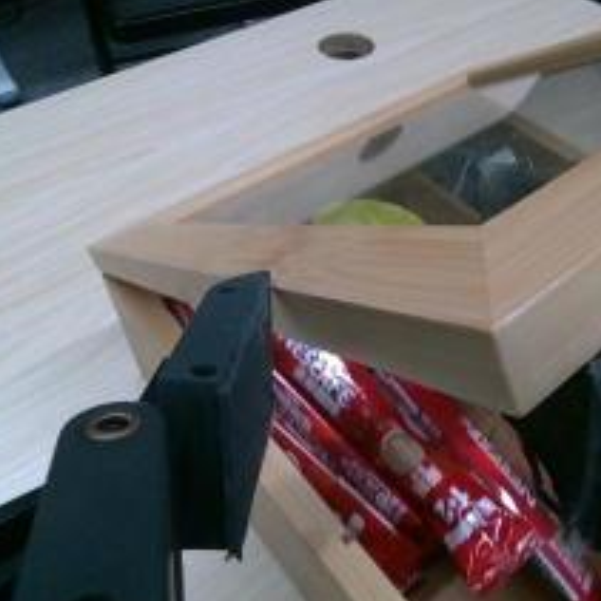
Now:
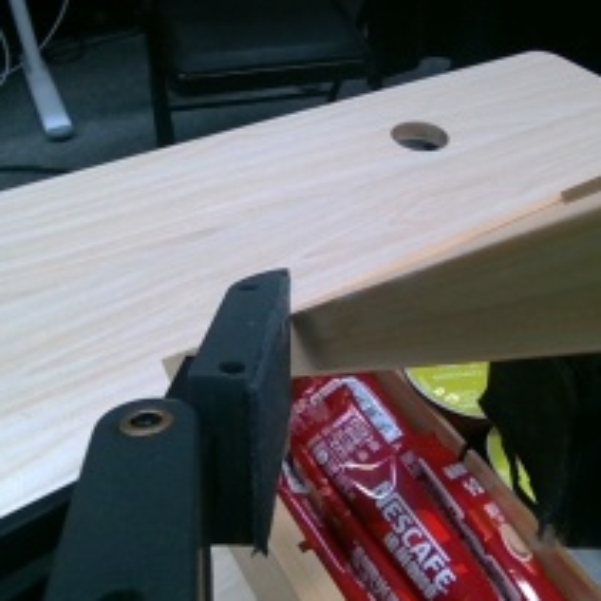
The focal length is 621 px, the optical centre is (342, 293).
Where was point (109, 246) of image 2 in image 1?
[47, 175]
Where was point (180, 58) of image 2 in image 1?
[116, 5]
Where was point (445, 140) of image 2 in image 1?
[371, 49]
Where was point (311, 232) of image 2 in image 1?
[243, 144]
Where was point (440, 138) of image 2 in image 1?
[366, 47]
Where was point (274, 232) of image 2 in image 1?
[207, 147]
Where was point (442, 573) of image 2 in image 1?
[345, 389]
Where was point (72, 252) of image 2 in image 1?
[12, 183]
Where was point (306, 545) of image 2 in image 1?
hidden
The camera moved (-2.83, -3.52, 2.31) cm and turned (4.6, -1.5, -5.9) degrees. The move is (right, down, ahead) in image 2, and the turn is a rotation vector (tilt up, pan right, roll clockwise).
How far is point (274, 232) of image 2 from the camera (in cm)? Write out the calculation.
Match in image 1: (207, 147)
Lens distortion: small
Corrected for the turn = (207, 147) rotated by (-4.6, 1.5, 5.9) degrees = (239, 187)
Shift in y = 187 - 232 = -45 px
Pixels from centre = 187 - 293 = -106 px
Depth = (focal length * move down - pixels from centre * move ahead) / shift = (621 * (-3.52) - (-106) * 2.31) / (-45) = (-2185.92 - (-244.86)) / (-45) = -1941.06 / (-45) = 43.1 cm
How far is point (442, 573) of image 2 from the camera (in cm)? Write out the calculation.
Match in image 1: (345, 389)
Lens distortion: small
Corrected for the turn = (345, 389) rotated by (-4.6, 1.5, 5.9) degrees = (349, 441)
Shift in y = 441 - 573 = -132 px
Pixels from centre = 441 - 293 = 148 px
Depth = (focal length * move down - pixels from centre * move ahead) / shift = (621 * (-3.52) - 148 * 2.31) / (-132) = (-2185.92 - 341.88) / (-132) = -2527.8 / (-132) = 19.2 cm
